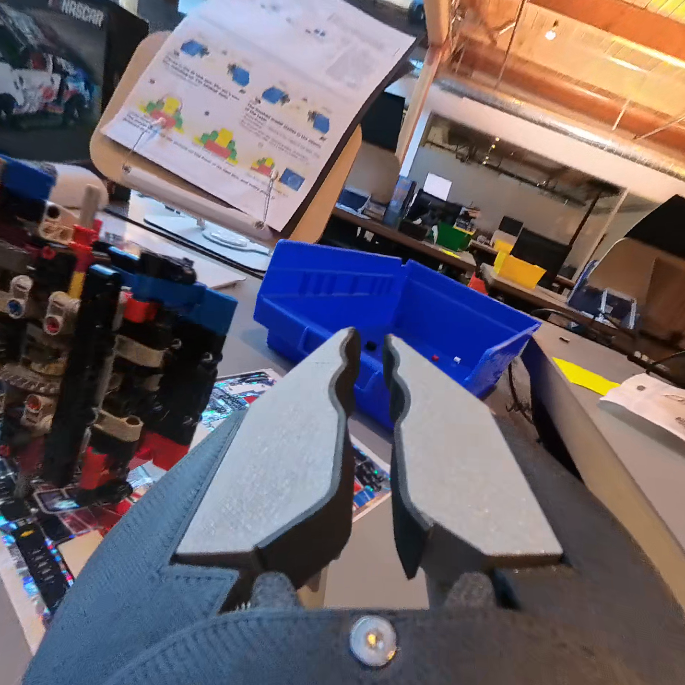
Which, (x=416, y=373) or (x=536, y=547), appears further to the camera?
(x=416, y=373)

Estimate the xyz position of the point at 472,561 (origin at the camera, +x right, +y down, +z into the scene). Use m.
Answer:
(0.022, 0.037, 0.059)

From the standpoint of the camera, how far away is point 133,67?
60.8cm

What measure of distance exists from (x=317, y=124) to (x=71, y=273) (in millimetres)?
536

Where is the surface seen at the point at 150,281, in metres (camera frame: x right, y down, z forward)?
(-0.068, -0.021, 0.148)

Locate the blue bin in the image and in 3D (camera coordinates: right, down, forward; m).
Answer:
(409, 313), at (0.106, -0.040, 0.586)

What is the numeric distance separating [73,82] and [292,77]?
0.327 meters

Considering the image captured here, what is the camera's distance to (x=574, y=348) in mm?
522

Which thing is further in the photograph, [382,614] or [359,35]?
[359,35]

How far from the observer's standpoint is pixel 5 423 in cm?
15.9

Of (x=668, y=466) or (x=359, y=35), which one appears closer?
(x=668, y=466)

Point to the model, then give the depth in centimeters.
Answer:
[80, 343], 14.2 centimeters

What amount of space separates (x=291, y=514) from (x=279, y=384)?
0.044 metres

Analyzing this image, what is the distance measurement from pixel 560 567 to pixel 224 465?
0.213 feet

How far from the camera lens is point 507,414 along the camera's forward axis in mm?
433

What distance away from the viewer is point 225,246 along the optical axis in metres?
0.679

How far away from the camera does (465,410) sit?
9.3cm

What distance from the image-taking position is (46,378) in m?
0.158

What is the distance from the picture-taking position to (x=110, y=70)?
0.627 metres

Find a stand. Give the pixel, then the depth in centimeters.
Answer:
(260, 89), 60.7 centimeters
